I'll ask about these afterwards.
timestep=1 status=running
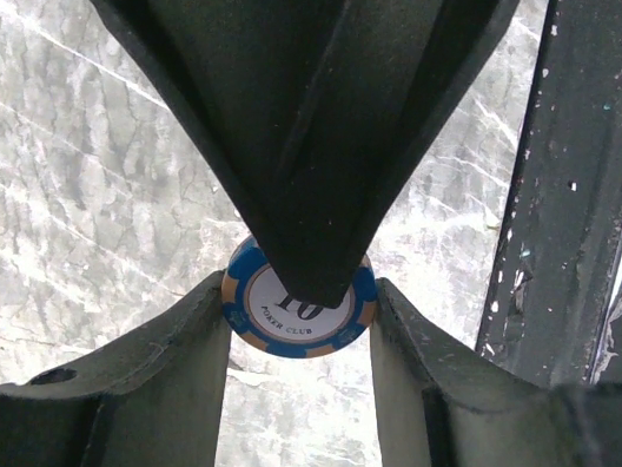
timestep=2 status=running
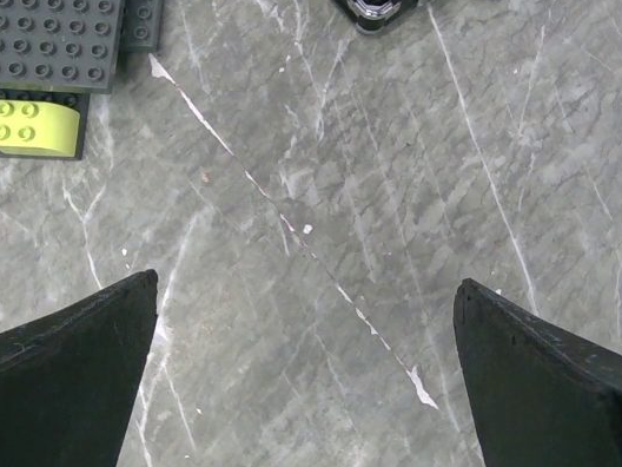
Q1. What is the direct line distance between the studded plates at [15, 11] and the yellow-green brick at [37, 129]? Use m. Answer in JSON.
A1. {"value_m": 0.076}

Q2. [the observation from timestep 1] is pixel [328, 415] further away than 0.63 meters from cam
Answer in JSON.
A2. {"value": false}

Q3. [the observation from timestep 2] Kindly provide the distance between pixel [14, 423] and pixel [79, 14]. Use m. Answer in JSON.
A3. {"value_m": 0.318}

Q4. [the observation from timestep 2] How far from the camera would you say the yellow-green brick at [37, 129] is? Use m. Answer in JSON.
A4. {"value_m": 0.338}

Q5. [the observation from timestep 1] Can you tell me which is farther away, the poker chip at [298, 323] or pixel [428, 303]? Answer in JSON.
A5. {"value": "pixel [428, 303]"}

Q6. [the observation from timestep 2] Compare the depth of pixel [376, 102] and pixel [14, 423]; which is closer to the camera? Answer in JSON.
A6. {"value": "pixel [14, 423]"}

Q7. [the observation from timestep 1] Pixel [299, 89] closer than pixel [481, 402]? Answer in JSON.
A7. {"value": false}

